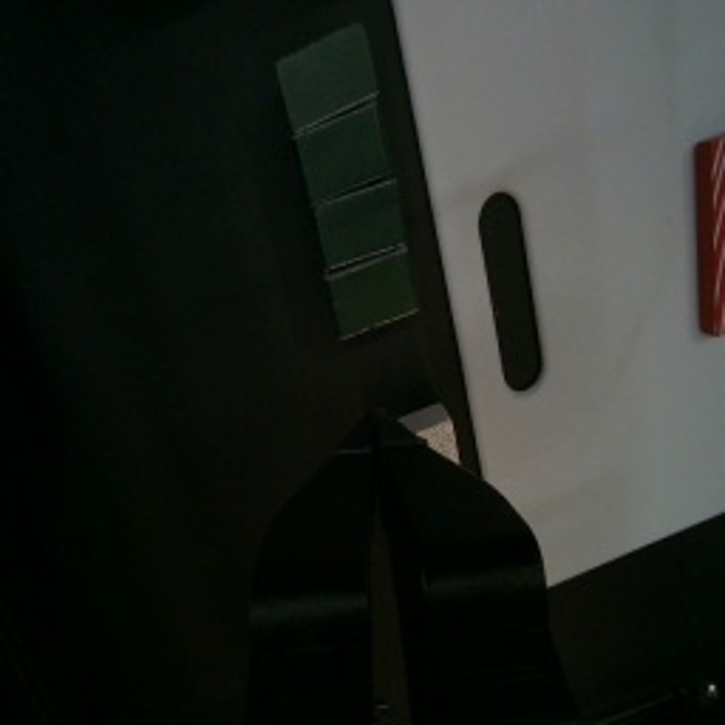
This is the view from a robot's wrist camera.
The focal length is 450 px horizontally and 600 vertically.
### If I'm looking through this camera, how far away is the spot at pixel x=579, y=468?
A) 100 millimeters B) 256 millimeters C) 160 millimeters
B

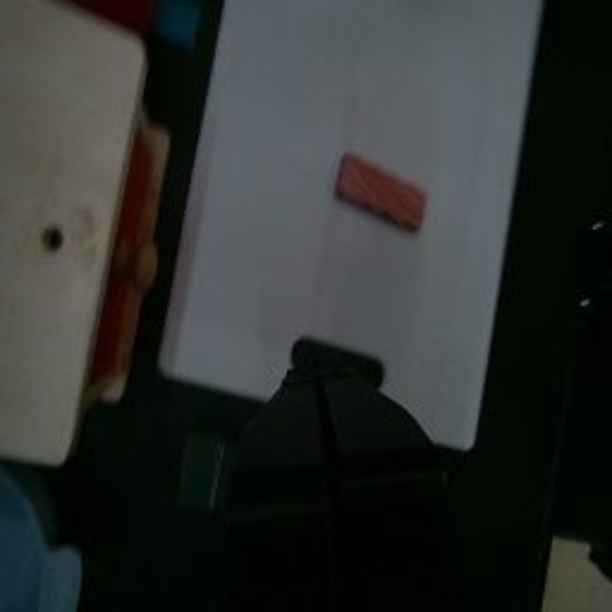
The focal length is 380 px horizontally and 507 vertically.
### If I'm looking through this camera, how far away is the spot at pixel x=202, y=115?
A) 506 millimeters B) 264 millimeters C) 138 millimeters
B

